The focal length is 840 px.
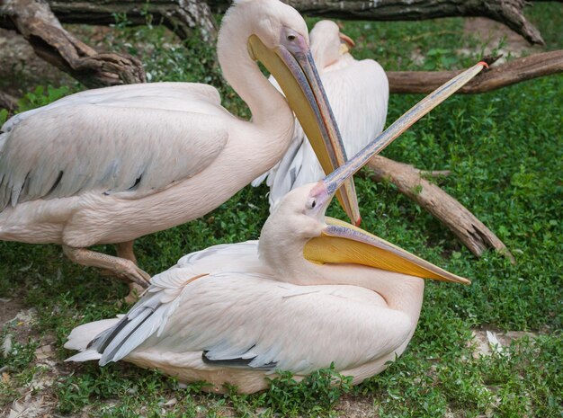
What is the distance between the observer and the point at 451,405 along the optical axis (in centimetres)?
335

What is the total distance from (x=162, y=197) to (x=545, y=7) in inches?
213

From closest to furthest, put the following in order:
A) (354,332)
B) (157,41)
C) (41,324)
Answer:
(354,332) < (41,324) < (157,41)

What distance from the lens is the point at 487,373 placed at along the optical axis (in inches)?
137

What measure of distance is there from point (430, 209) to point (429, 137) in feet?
2.46

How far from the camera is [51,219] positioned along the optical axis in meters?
3.62

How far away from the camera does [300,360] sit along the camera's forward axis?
3189 mm

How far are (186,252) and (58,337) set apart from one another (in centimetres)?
84

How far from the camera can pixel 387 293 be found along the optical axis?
3.33 meters

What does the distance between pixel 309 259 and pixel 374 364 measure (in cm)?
49

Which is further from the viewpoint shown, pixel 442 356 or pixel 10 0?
pixel 10 0

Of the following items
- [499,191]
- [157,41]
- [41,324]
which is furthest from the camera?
[157,41]

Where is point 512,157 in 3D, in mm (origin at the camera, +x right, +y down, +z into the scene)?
(1377, -306, 4996)

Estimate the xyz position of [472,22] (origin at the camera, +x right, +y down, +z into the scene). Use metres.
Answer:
(1.71, -1.68, 7.50)

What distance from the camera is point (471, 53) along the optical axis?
6324 millimetres

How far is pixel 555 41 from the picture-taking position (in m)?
7.03

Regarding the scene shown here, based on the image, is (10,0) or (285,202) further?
(10,0)

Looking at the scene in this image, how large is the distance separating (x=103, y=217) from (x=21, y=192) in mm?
395

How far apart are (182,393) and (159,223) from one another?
781mm

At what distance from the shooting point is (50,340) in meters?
3.68

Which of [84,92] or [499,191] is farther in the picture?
[499,191]

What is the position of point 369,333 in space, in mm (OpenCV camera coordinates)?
(328, 465, 3133)

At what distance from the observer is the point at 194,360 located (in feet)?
10.6
